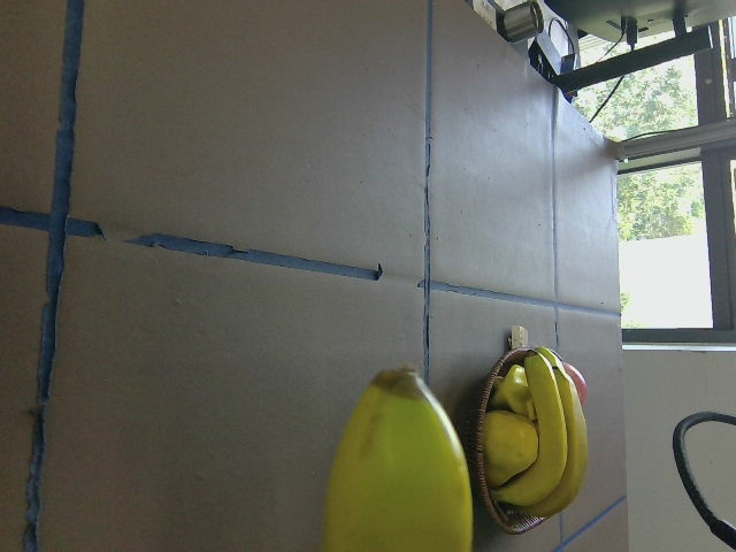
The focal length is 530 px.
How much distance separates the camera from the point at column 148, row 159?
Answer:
It's roughly 365 mm from the lens.
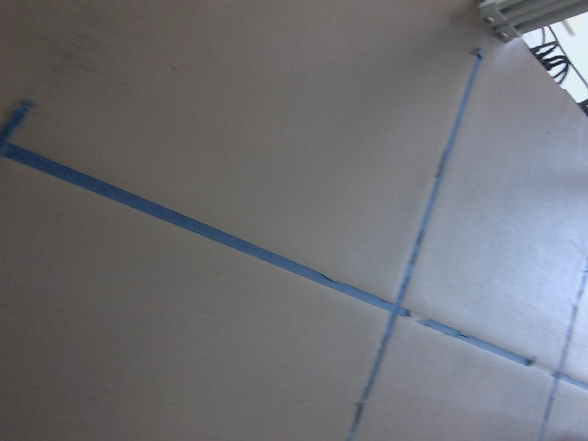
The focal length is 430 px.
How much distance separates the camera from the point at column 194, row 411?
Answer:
It's roughly 359 mm from the lens.
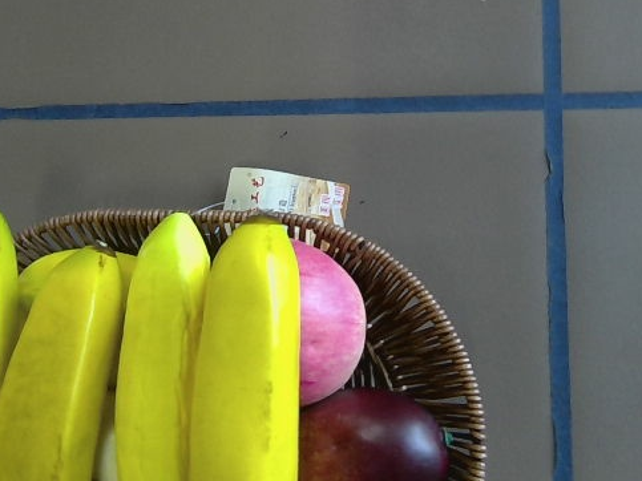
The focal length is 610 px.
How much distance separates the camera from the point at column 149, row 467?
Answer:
It's roughly 256 mm from the lens.
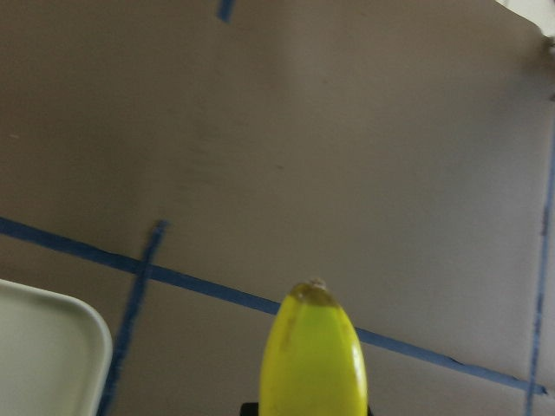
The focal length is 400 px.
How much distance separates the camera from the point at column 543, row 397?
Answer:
It's roughly 456 mm from the lens.
